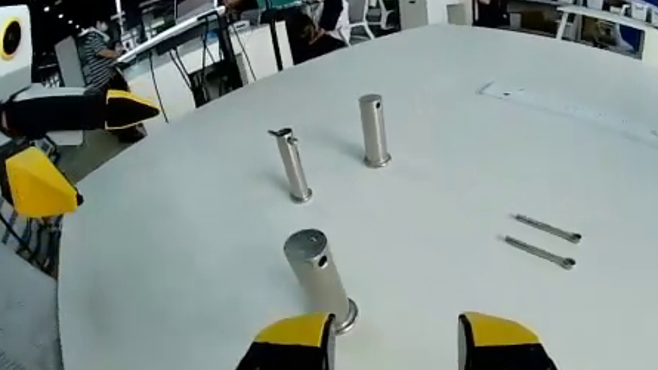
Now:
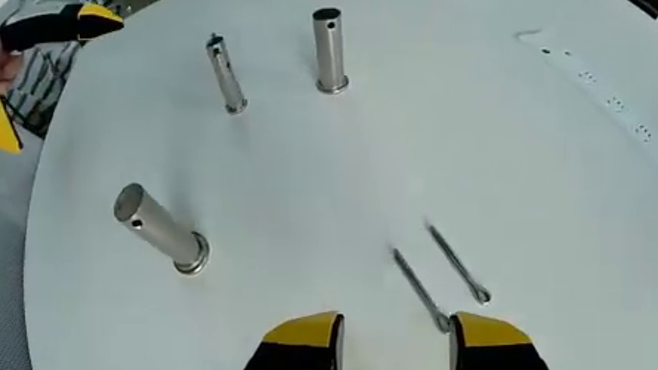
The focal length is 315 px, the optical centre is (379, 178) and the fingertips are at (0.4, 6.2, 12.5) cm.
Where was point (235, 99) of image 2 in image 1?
[302, 189]
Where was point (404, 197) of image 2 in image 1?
[485, 207]
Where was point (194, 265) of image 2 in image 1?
[343, 325]
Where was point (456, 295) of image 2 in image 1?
[561, 245]
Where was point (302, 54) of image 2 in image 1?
[338, 144]
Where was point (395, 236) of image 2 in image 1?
[498, 230]
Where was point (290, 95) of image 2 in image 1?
[347, 174]
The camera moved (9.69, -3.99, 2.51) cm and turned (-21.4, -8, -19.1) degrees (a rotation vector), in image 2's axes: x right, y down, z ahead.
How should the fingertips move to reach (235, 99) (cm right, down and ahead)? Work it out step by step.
Same point in image 1: (302, 189)
Lens distortion: too large to triangulate
Depth ≈ 21.0 cm
Right of the camera ≈ -10.7 cm
Down from the camera ≈ -5.8 cm
Offset = (right, down, depth) - fingertips = (-10.7, -5.8, 21.0) - (0.4, 6.2, 12.5) = (-11.1, -12.0, 8.5) cm
Between the fingers? no
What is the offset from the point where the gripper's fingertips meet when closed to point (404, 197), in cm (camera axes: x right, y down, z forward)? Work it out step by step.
Same point in image 1: (485, 207)
Lens distortion: small
Without the rotation = (485, 207) rotated by (21.4, 8, 19.1) degrees = (542, 132)
Parallax in x = 542 - 404 = 138 px
Pixels from centre = 542 - 379 = 163 px
Depth = (focal length × move right - pixels from centre × move ahead) / parallax = (315 × 9.69 - 163 × 2.51) / 138 = (3052.35 - 409.13) / 138 = 2643.22 / 138 = 19.2 cm
Right of the camera = (x - centre x) × depth / focal length = (404 - 379) × 19.2 / 315 = 1.5 cm
Down from the camera = (y - centre y) × depth / focal length = (197 - 178) × 19.2 / 315 = 1.2 cm
Offset = (right, down, depth) - fingertips = (1.5, 1.2, 19.2) - (0.4, 6.2, 12.5) = (1.1, -5.0, 6.7) cm
Between the fingers? no
